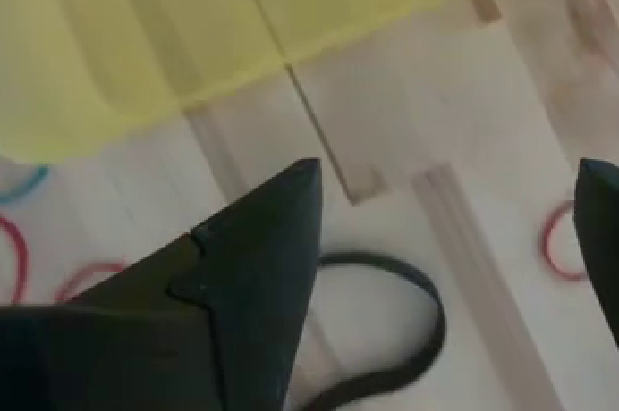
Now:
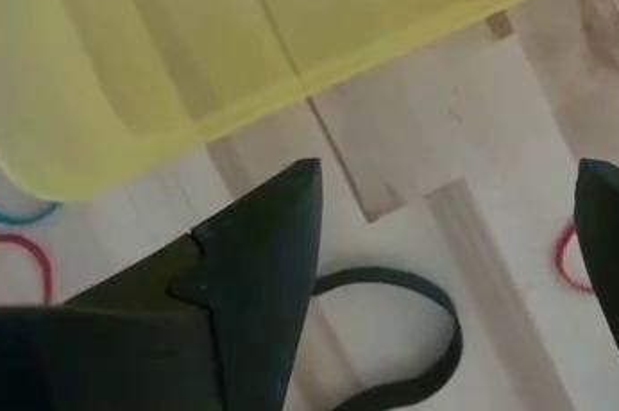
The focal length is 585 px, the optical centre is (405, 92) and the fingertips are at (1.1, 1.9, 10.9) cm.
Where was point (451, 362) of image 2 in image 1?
[434, 349]
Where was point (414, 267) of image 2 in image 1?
[397, 251]
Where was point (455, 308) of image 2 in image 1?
[438, 293]
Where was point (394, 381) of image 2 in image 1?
[377, 368]
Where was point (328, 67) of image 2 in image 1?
[312, 40]
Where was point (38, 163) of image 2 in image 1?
[15, 130]
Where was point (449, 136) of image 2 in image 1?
[436, 120]
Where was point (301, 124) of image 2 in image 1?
[283, 99]
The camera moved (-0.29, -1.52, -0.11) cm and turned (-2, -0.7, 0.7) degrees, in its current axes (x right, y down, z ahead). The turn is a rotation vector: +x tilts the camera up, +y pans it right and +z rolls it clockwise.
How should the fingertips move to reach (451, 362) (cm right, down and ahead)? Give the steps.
In image 1: (434, 349)
Lens distortion: small
Without the rotation = (434, 349) rotated by (2, 0.7, -0.7) degrees = (444, 325)
Parallax in y = 325 - 362 = -37 px
Pixels from centre = 325 - 92 = 233 px
Depth = (focal length × move down - pixels from centre × move ahead) / parallax = (585 × (-1.52) - 233 × (-0.11)) / (-37) = (-889.2 - (-25.63)) / (-37) = -863.57 / (-37) = 23.3 cm
Right of the camera = (x - centre x) × depth / focal length = (451 - 405) × 23.3 / 585 = 1.8 cm
Down from the camera = (y - centre y) × depth / focal length = (362 - 92) × 23.3 / 585 = 10.8 cm
Offset = (right, down, depth) - fingertips = (1.8, 10.8, 23.3) - (1.1, 1.9, 10.9) = (0.7, 8.9, 12.4) cm
Between the fingers? no
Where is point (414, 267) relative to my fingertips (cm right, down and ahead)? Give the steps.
In image 1: (397, 251)
Lens distortion: small
Without the rotation = (397, 251) rotated by (2, 0.7, -0.7) degrees = (406, 229)
Parallax in y = 229 - 267 = -38 px
Pixels from centre = 229 - 92 = 137 px
Depth = (focal length × move down - pixels from centre × move ahead) / parallax = (585 × (-1.52) - 137 × (-0.11)) / (-38) = (-889.2 - (-15.07)) / (-38) = -874.13 / (-38) = 23.0 cm
Right of the camera = (x - centre x) × depth / focal length = (414 - 405) × 23.0 / 585 = 0.4 cm
Down from the camera = (y - centre y) × depth / focal length = (267 - 92) × 23.0 / 585 = 6.9 cm
Offset = (right, down, depth) - fingertips = (0.4, 6.9, 23.0) - (1.1, 1.9, 10.9) = (-0.7, 5.0, 12.1) cm
Between the fingers? no
